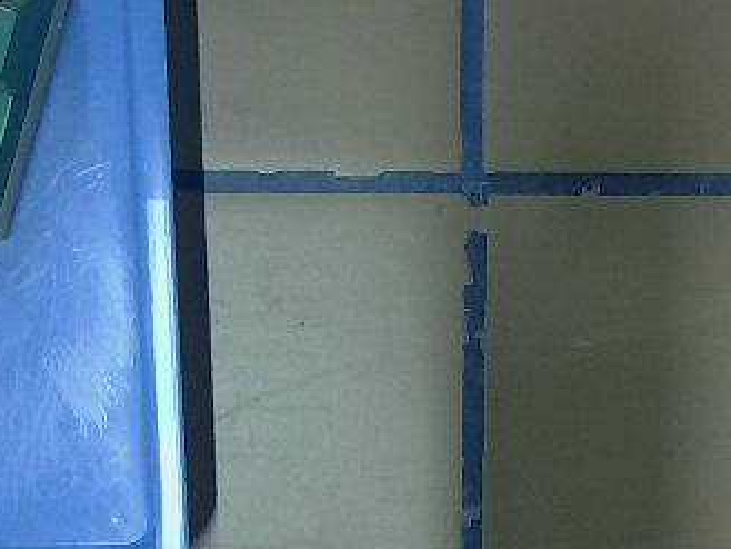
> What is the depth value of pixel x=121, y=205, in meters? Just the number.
0.471
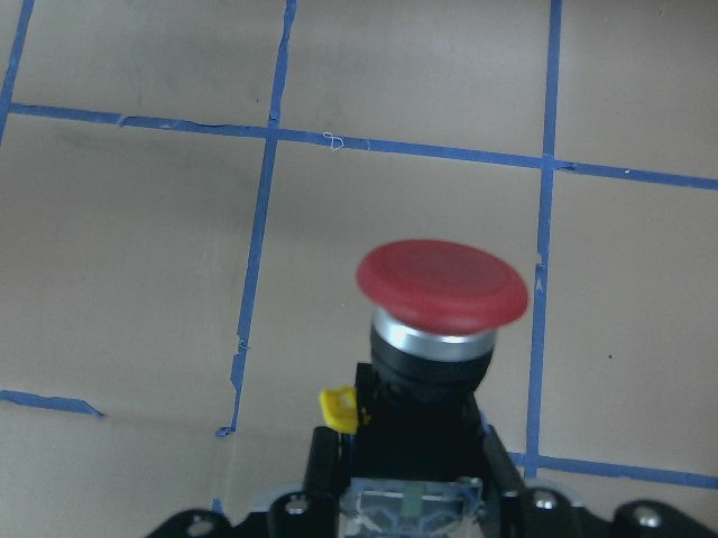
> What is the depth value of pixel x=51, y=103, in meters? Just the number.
0.458
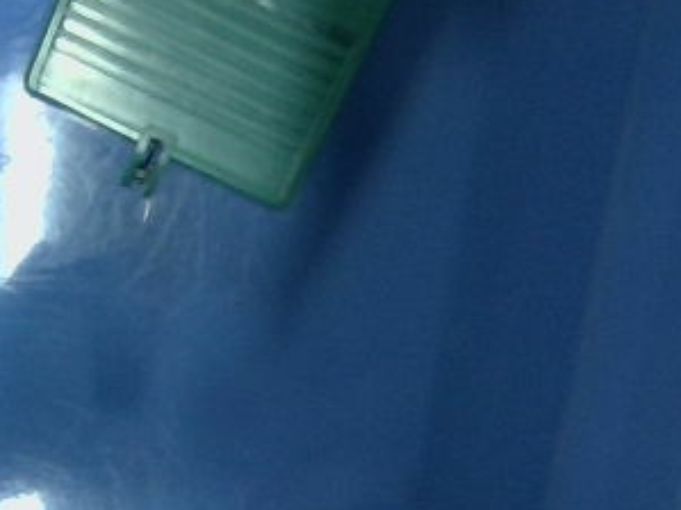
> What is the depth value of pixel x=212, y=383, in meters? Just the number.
0.191
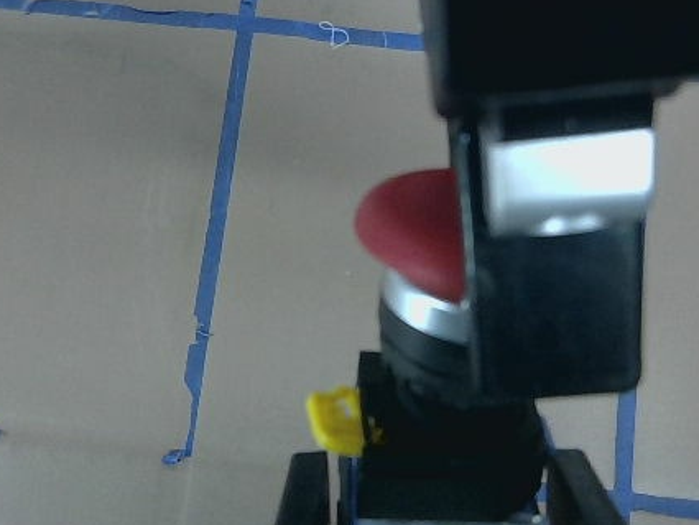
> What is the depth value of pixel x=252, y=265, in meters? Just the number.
0.436
